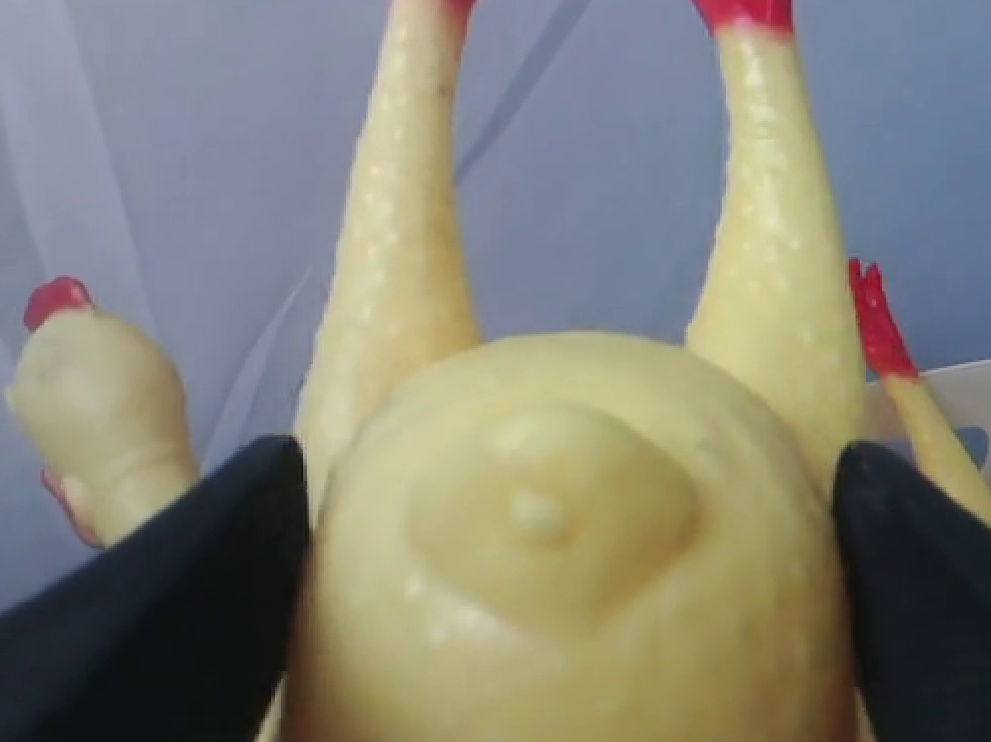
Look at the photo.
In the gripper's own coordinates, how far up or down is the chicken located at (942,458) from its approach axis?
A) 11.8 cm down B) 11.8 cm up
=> A)
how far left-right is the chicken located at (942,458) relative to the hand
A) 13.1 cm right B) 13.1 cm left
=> A)
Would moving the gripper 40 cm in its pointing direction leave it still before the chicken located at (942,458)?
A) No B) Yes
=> A)
